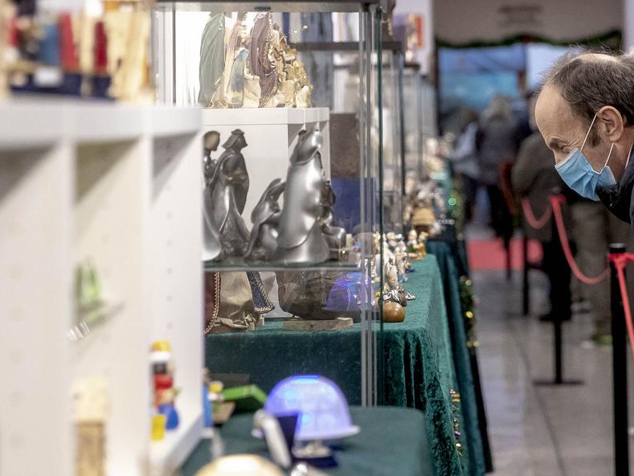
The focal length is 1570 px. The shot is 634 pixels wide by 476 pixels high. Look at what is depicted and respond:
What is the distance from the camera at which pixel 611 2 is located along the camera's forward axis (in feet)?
84.4

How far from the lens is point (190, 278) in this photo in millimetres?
2630

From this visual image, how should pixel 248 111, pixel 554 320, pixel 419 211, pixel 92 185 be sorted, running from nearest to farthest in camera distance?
pixel 92 185
pixel 248 111
pixel 419 211
pixel 554 320

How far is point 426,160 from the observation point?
34.5 feet

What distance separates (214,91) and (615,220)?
7.79m

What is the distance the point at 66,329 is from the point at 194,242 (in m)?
1.00

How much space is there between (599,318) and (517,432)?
12.2 feet

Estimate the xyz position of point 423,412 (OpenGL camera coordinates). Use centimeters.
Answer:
(23, -39, -348)

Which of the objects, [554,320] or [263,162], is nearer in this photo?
[263,162]

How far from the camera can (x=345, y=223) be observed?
3426 mm

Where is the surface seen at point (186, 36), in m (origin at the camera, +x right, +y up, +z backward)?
(-0.27, 0.43, -3.37)

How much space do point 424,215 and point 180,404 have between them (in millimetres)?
4770

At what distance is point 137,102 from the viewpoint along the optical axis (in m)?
2.27

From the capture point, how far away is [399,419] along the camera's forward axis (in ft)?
9.44

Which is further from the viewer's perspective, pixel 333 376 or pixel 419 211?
pixel 419 211

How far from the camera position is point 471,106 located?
26.0 metres

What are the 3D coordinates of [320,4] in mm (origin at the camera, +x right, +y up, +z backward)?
(6, 489, -3302)

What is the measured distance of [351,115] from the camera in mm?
3470

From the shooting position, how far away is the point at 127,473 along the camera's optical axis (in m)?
2.14

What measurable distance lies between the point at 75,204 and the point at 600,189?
196 cm

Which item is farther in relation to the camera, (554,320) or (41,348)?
(554,320)

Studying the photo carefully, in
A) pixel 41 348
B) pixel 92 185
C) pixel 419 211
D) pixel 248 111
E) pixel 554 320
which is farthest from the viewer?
pixel 554 320

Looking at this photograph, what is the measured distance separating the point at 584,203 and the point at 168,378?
8352 millimetres
